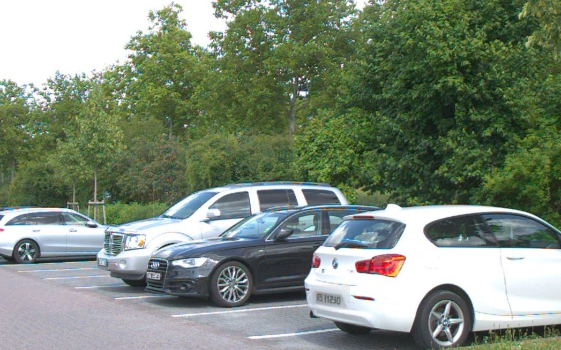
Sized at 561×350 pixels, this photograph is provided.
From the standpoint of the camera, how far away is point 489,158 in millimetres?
19911

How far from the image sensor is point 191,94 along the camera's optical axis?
185ft

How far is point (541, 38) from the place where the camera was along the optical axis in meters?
9.09

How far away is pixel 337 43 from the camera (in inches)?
1732

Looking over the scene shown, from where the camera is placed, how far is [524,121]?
811 inches

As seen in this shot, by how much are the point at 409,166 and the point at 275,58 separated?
863 inches

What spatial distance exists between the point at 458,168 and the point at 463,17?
345 centimetres

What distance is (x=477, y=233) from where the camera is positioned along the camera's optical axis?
9352mm

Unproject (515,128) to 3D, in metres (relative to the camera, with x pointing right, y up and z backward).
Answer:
(5.45, 1.04, -20.61)

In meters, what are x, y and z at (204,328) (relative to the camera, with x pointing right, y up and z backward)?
(-0.95, -1.85, -10.84)

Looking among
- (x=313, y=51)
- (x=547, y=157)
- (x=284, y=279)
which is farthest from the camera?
(x=313, y=51)

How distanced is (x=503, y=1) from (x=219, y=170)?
524 inches

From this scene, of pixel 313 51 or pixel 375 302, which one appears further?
pixel 313 51

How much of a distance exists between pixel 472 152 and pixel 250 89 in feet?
82.6

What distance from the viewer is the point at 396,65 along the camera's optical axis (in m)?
22.4

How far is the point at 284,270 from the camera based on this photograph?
1335 centimetres

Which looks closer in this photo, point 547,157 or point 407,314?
point 407,314

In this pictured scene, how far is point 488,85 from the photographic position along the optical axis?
20.3 m

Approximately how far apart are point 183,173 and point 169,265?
2477cm

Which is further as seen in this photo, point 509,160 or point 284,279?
point 509,160

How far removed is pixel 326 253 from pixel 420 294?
122cm

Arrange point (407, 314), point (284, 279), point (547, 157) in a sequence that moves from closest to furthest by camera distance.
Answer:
point (407, 314)
point (284, 279)
point (547, 157)

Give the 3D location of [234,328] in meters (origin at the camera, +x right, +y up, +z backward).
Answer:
(-0.58, -1.84, -10.85)
